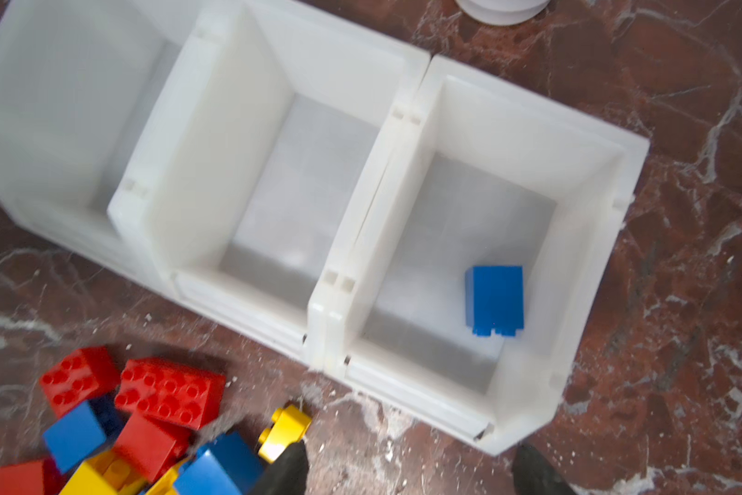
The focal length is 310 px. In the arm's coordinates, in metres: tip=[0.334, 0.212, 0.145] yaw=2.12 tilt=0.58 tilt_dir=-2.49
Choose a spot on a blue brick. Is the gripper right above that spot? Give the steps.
Blue brick: at (225, 470)
Spot straight below the gripper: (414, 387)
Error right in the image ≈ -0.125 m
Error up in the image ≈ -0.053 m
Image right, in the arm's axes = (cos(yaw), sin(yaw)) = (cos(2.12), sin(2.12)) = (-0.522, 0.853)
Image up, in the arm's axes = (-sin(yaw), cos(yaw)) = (-0.853, -0.522)
Move = error right × image right + error up × image up = -0.125 × (-0.522, 0.853) + (-0.053) × (-0.853, -0.522) = (0.110, -0.079) m
Goal = tip + move = (0.334, 0.212) + (0.110, -0.079) = (0.444, 0.133) m
Distance to move = √(0.110² + (-0.079)²) = 0.135 m
Lined up (within 0.02 m)? 0.135 ≥ 0.02, so no
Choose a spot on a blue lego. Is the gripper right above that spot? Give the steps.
Blue lego: at (495, 295)
Spot straight below the gripper: (414, 387)
Error right in the image ≈ 0.052 m
Error up in the image ≈ 0.051 m
Image right, in the arm's axes = (cos(yaw), sin(yaw)) = (cos(2.12), sin(2.12)) = (-0.522, 0.853)
Image up, in the arm's axes = (-sin(yaw), cos(yaw)) = (-0.853, -0.522)
Move = error right × image right + error up × image up = 0.052 × (-0.522, 0.853) + 0.051 × (-0.853, -0.522) = (-0.071, 0.018) m
Goal = tip + move = (0.334, 0.212) + (-0.071, 0.018) = (0.263, 0.230) m
Distance to move = √((-0.071)² + 0.018²) = 0.073 m
Lined up (within 0.02 m)? 0.073 ≥ 0.02, so no
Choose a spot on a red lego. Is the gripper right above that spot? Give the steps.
Red lego: at (175, 393)
Spot straight below the gripper: (414, 387)
Error right in the image ≈ -0.171 m
Error up in the image ≈ -0.011 m
Image right, in the arm's axes = (cos(yaw), sin(yaw)) = (cos(2.12), sin(2.12)) = (-0.522, 0.853)
Image up, in the arm's axes = (-sin(yaw), cos(yaw)) = (-0.853, -0.522)
Move = error right × image right + error up × image up = -0.171 × (-0.522, 0.853) + (-0.011) × (-0.853, -0.522) = (0.099, -0.140) m
Goal = tip + move = (0.334, 0.212) + (0.099, -0.140) = (0.433, 0.072) m
Distance to move = √(0.099² + (-0.140)²) = 0.171 m
Lined up (within 0.02 m)? 0.171 ≥ 0.02, so no
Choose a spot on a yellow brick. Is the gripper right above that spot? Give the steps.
Yellow brick: at (105, 483)
Spot straight below the gripper: (414, 387)
Error right in the image ≈ -0.207 m
Error up in the image ≈ -0.063 m
Image right, in the arm's axes = (cos(yaw), sin(yaw)) = (cos(2.12), sin(2.12)) = (-0.522, 0.853)
Image up, in the arm's axes = (-sin(yaw), cos(yaw)) = (-0.853, -0.522)
Move = error right × image right + error up × image up = -0.207 × (-0.522, 0.853) + (-0.063) × (-0.853, -0.522) = (0.162, -0.144) m
Goal = tip + move = (0.334, 0.212) + (0.162, -0.144) = (0.496, 0.068) m
Distance to move = √(0.162² + (-0.144)²) = 0.217 m
Lined up (within 0.02 m)? 0.217 ≥ 0.02, so no
